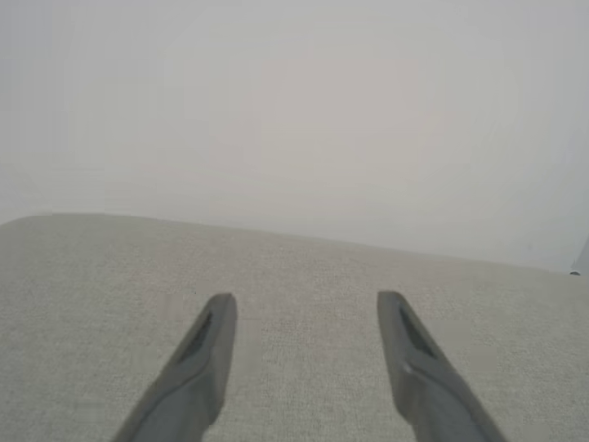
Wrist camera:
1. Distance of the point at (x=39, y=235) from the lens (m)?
0.451 m
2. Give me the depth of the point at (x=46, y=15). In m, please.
0.610 m
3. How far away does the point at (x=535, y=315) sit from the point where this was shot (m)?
0.375 m
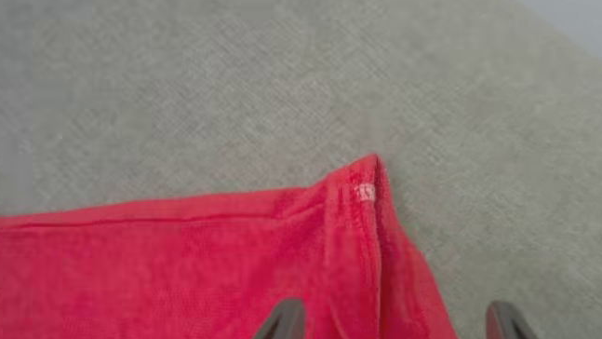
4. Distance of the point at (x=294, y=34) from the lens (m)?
0.237 m
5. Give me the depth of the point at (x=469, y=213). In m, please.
0.179 m
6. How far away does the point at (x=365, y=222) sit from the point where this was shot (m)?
0.173 m
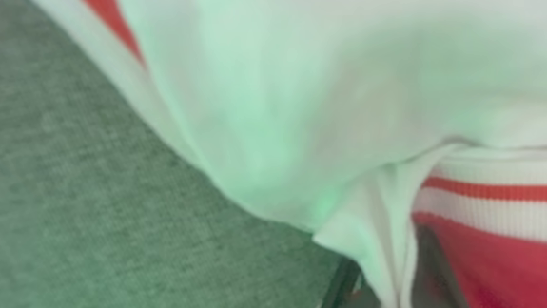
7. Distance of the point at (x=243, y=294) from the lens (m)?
0.089 m
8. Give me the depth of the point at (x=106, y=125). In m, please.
0.082 m
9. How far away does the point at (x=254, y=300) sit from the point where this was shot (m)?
0.090 m
